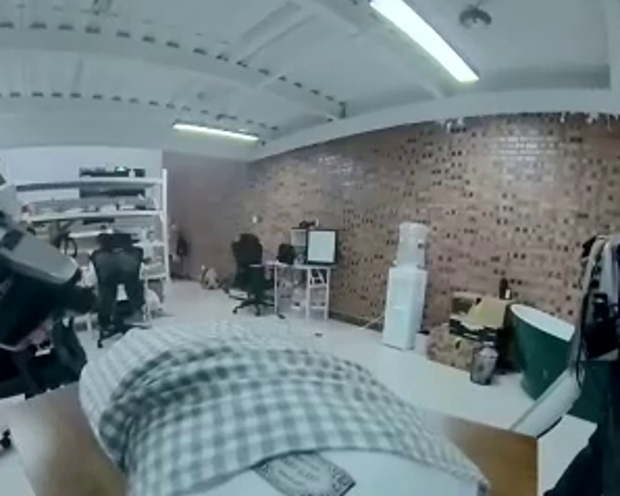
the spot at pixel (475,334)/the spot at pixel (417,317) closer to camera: The spot at pixel (475,334).
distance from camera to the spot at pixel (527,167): 270 centimetres.
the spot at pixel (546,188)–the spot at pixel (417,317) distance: 181 centimetres.
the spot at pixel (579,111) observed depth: 238 centimetres.
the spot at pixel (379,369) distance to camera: 255 centimetres.
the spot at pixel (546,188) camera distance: 255 centimetres.
